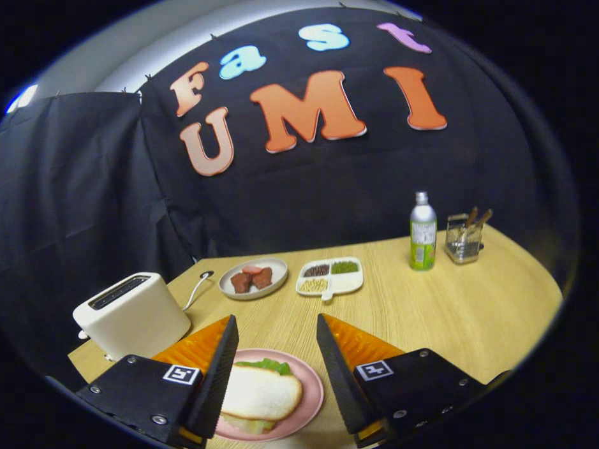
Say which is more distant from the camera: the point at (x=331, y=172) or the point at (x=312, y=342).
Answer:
The point at (x=331, y=172).
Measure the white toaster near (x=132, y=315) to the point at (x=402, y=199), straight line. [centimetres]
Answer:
79.7 centimeters.
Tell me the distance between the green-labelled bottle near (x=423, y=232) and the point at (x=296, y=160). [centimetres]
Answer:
50.4 centimeters.
